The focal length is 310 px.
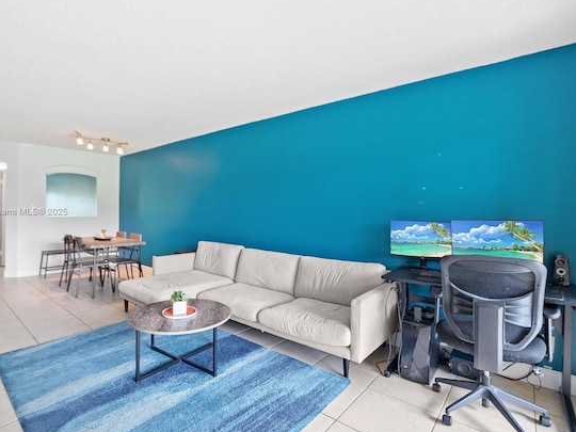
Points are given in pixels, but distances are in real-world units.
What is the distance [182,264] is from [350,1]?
375 centimetres

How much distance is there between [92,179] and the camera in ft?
22.1

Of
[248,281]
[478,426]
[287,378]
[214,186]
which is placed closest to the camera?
[478,426]

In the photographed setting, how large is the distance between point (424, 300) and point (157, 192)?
5138 mm

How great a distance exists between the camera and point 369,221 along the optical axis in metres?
3.33

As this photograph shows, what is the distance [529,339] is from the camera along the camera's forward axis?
1918 millimetres

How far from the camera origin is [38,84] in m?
2.98

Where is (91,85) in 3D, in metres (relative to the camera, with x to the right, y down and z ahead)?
(-2.03, -1.34, 3.03)

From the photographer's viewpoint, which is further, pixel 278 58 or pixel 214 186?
pixel 214 186

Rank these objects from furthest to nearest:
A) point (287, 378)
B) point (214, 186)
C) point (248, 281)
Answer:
1. point (214, 186)
2. point (248, 281)
3. point (287, 378)

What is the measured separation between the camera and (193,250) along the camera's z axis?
5.22 m

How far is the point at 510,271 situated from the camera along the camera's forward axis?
1888 millimetres

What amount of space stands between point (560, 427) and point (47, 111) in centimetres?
582

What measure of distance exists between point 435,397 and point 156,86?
3708 mm

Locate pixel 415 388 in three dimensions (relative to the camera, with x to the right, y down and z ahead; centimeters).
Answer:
(97, 132, 242)

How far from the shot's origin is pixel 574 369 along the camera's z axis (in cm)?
245

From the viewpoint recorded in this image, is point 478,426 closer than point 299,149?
Yes

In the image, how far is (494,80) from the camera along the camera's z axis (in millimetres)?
2679

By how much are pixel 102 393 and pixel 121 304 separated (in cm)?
224

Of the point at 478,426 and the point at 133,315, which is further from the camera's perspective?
the point at 133,315

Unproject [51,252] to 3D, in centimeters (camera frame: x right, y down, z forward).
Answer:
(-451, 69, 560)

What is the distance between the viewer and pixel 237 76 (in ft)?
9.40

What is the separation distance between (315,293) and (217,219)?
224 centimetres
